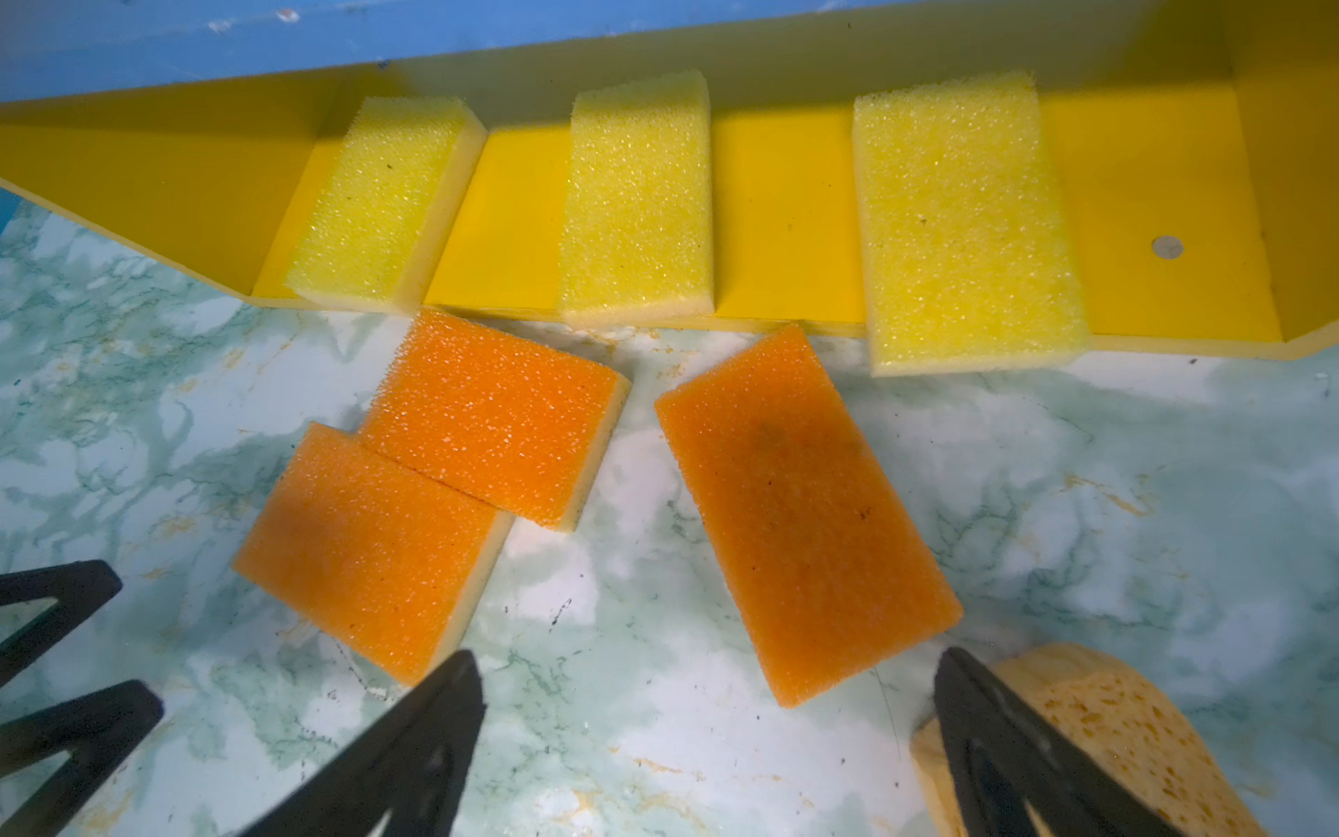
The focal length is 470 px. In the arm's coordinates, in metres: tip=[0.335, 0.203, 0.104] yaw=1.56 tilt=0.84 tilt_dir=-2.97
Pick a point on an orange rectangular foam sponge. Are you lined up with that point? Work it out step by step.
Orange rectangular foam sponge: at (839, 588)
Where the gripper would land if lowered straight down: (739, 640)
Error right in the image ≈ 0.038 m
Error up in the image ≈ 0.017 m
Image right, in the arm's axes = (cos(yaw), sin(yaw)) = (cos(1.56), sin(1.56)) = (0.011, 1.000)
Image up, in the arm's axes = (-sin(yaw), cos(yaw)) = (-1.000, 0.011)
Move = error right · image right + error up · image up = 0.038 · (0.011, 1.000) + 0.017 · (-1.000, 0.011) = (-0.017, 0.038) m
Goal = tip + move = (0.335, 0.203) + (-0.017, 0.038) = (0.318, 0.241) m
Distance to move = √((-0.017)² + 0.038²) = 0.042 m
Lined up (within 0.02 m)? 0.042 ≥ 0.02, so no
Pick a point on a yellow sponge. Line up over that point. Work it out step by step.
Yellow sponge: at (973, 294)
Where the gripper would land if lowered straight down: (739, 640)
Error right in the image ≈ 0.093 m
Error up in the image ≈ 0.112 m
Image right, in the arm's axes = (cos(yaw), sin(yaw)) = (cos(1.56), sin(1.56)) = (0.011, 1.000)
Image up, in the arm's axes = (-sin(yaw), cos(yaw)) = (-1.000, 0.011)
Move = error right · image right + error up · image up = 0.093 · (0.011, 1.000) + 0.112 · (-1.000, 0.011) = (-0.111, 0.094) m
Goal = tip + move = (0.335, 0.203) + (-0.111, 0.094) = (0.224, 0.297) m
Distance to move = √((-0.111)² + 0.094²) = 0.145 m
Lined up before moving (within 0.02 m)? 0.145 ≥ 0.02, so no
